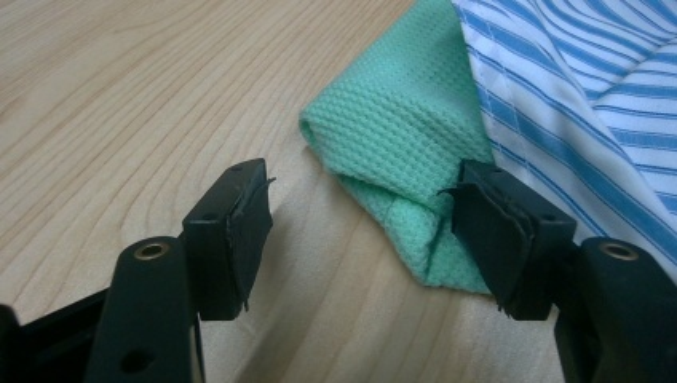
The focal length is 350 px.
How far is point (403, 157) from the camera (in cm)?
9.1
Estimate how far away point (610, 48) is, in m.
0.133
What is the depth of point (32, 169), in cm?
11.6
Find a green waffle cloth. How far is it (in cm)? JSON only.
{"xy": [391, 160], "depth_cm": 9.0}
